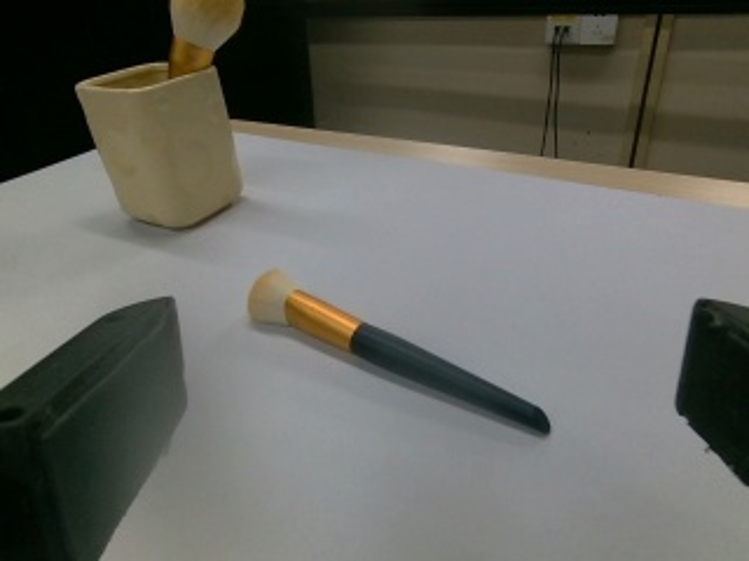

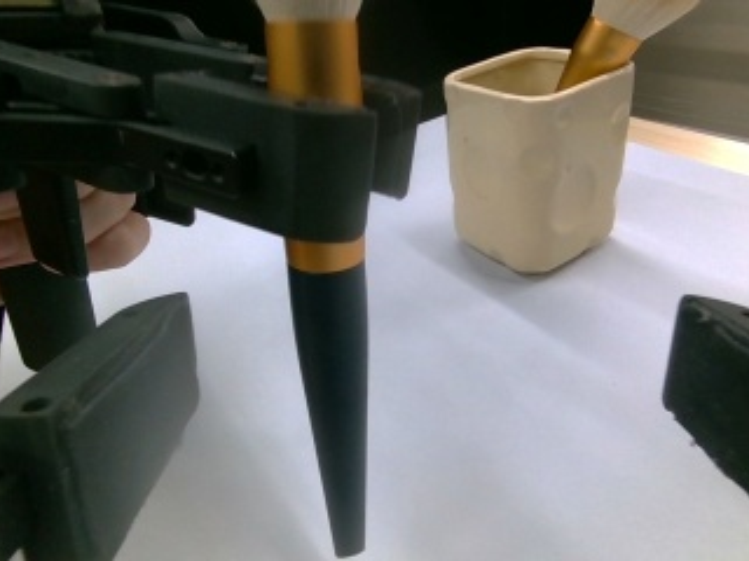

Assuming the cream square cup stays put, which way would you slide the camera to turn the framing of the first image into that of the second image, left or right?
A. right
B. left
B
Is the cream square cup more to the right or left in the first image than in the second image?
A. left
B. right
A
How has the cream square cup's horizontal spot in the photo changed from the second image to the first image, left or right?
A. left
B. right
A
